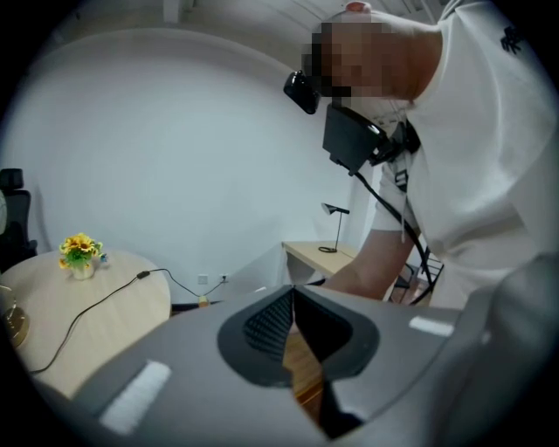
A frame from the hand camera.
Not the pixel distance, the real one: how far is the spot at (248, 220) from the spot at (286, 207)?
0.39m
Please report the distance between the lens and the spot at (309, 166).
1.33m
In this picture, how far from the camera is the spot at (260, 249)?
1.22m
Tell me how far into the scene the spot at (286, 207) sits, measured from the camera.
1.28m
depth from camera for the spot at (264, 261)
1.26m
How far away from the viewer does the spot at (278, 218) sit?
1.26m
